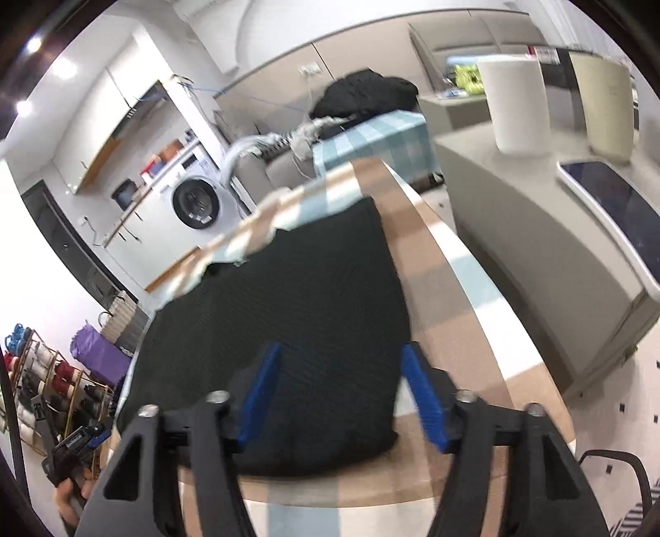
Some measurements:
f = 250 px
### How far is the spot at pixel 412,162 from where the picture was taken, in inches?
41.9 inches

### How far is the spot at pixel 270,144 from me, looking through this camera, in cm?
171.5 centimeters

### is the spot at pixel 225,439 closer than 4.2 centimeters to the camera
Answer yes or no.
No

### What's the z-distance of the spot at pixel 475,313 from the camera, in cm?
18.9 centimeters

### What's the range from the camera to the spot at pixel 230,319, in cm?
30.3 centimeters

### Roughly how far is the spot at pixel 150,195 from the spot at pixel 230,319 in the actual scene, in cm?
250.7 centimeters

